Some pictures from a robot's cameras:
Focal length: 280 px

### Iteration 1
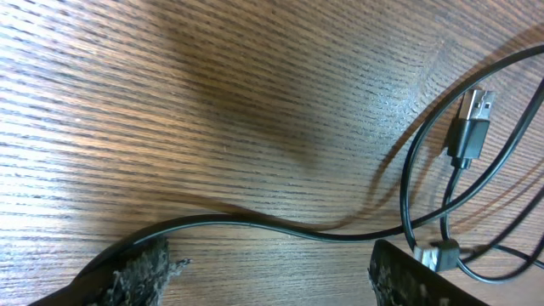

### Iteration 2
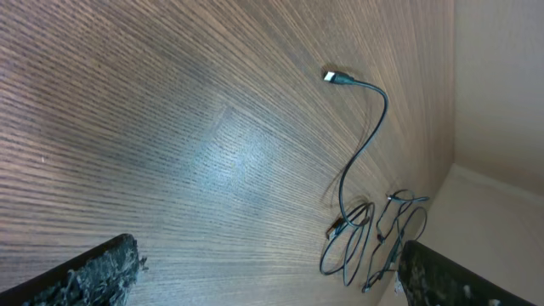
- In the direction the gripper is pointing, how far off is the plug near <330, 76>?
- Around 15.3 centimetres
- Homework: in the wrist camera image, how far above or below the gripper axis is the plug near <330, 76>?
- Up by 3.1 centimetres
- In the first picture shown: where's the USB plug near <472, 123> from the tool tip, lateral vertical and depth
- Right by 8.9 centimetres / up by 3.1 centimetres / forward by 4.3 centimetres
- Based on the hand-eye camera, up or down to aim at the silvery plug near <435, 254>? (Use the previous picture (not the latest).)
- Down
